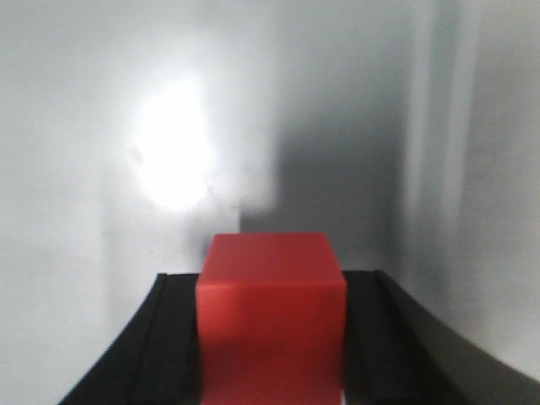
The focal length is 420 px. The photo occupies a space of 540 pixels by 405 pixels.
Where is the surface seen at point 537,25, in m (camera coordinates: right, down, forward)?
(0.089, -0.054, 0.139)

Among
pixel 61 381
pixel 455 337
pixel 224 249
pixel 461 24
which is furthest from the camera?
pixel 61 381

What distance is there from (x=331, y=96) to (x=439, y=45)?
40 mm

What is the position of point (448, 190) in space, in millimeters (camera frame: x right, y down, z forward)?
(66, 0, 155)

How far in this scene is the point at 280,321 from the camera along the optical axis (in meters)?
0.093

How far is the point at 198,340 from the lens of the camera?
93 millimetres

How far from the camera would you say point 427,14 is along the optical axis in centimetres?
14.3

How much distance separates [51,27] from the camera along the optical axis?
0.481 ft

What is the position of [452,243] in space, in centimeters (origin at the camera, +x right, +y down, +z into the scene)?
(6.9, 2.1, 15.9)

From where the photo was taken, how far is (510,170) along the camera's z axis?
151 millimetres

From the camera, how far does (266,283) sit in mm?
92

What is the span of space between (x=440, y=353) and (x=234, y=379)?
0.149ft

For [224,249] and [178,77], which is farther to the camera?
[178,77]

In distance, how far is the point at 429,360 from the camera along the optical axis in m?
0.074

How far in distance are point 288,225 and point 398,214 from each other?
0.041 meters

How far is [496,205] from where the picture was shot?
0.506ft

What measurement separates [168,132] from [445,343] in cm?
11.3

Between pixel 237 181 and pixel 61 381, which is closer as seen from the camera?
pixel 237 181

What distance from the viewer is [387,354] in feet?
0.278

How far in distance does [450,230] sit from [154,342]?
0.384 feet

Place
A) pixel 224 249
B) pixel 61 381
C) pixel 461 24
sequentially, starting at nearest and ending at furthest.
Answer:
pixel 224 249
pixel 461 24
pixel 61 381

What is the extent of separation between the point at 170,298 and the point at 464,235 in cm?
11.2

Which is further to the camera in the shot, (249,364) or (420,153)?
(420,153)
